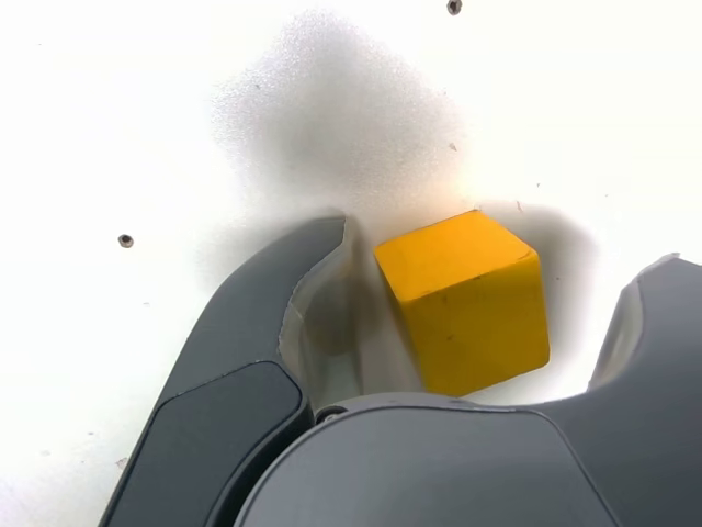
Tell me how far into the scene the yellow cube at 466,301 sits, measured from the camera. Tell me briefly.
It's roughly 11.9 cm from the lens.
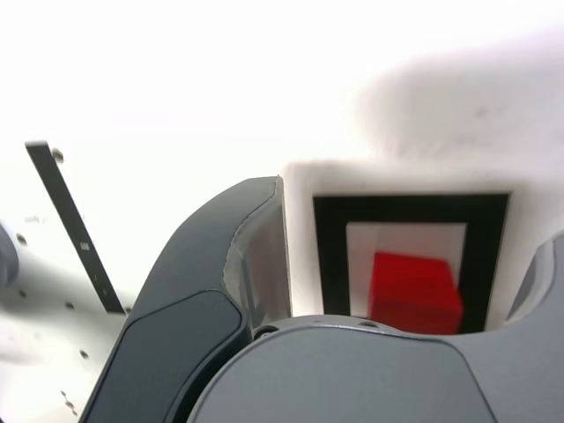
Tell me how far into the scene the narrow black strip at 75,227 sits, measured from the camera. Tell me briefly.
It's roughly 25.4 cm from the lens.
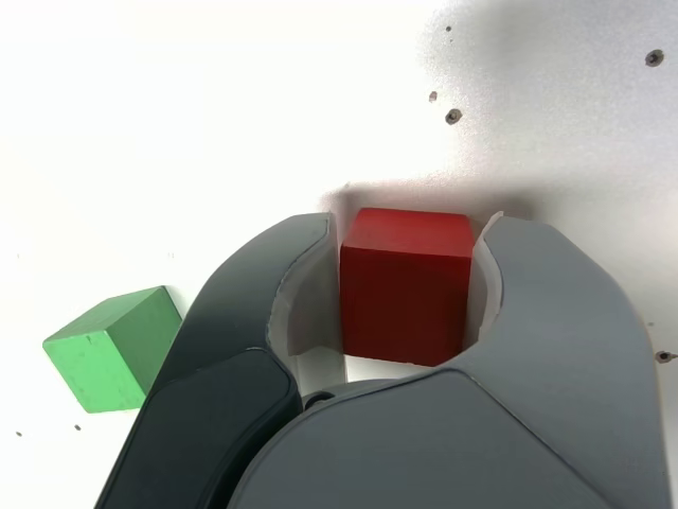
Tell me how far into the scene the spot at 645,292 sits, measured from the camera. Tell me briefly.
It's roughly 14.6 cm from the lens.
